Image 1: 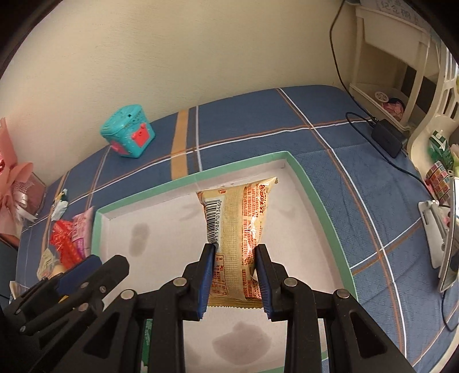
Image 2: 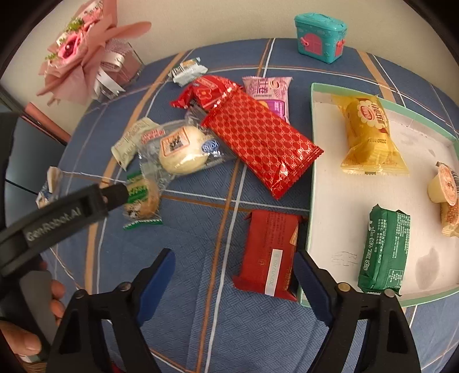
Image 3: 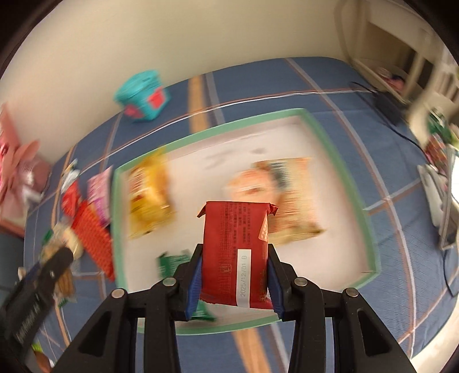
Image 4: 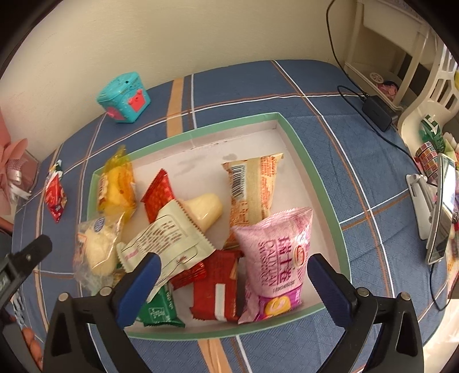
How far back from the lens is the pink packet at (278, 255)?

Roughly 0.112 metres.

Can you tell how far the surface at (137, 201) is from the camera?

Roughly 0.211 metres.

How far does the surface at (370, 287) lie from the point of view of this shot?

Roughly 0.143 metres.

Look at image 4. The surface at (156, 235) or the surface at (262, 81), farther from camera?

The surface at (262, 81).

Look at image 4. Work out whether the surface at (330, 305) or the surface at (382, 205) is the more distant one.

The surface at (382, 205).

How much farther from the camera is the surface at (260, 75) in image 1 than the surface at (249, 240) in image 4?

0.226 metres.

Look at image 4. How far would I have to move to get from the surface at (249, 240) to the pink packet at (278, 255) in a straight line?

Roughly 0.023 metres.

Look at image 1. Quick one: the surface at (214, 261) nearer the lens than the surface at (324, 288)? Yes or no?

Yes.

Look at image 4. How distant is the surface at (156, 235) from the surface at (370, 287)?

Roughly 0.242 metres.

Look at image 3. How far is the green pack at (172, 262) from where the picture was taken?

Roughly 0.165 metres.

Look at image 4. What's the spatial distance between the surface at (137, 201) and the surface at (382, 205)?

Roughly 0.332 metres.

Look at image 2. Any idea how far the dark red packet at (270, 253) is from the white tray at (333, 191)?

Roughly 0.086 metres.

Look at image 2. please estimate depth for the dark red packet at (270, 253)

Roughly 0.131 metres.

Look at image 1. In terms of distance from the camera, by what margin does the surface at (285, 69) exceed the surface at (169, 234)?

Roughly 0.122 metres.

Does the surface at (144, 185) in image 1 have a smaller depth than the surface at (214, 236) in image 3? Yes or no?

No.

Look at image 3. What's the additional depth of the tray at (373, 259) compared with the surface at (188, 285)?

Roughly 0.060 metres.

